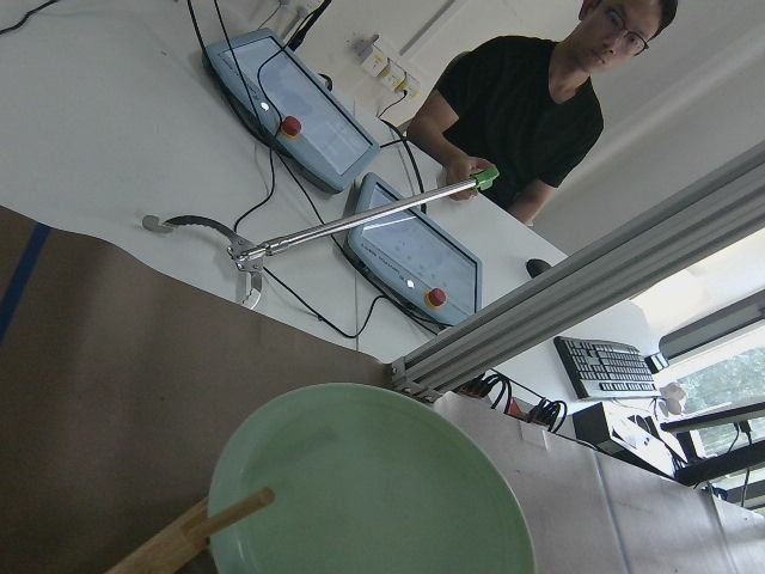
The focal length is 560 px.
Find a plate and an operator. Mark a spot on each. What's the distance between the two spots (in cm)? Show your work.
Plate: pixel (369, 490), depth ~ 37.5 cm
Operator: pixel (526, 108), depth ~ 149.9 cm
Difference in the image plane ~ 74.0 cm
Depth difference = 149.9 - 37.5 = 112.4 cm
Straight-line distance = sqrt(difference in the image plane**2 + depth difference**2) = sqrt(74.0**2 + 112.4**2) = 134.6 cm
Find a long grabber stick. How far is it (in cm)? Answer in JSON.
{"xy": [359, 221], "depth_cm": 85.2}
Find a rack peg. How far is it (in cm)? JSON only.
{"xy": [197, 533], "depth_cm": 31.4}
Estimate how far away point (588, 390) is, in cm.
117.7
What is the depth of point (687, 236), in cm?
44.2
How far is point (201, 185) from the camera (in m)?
0.73
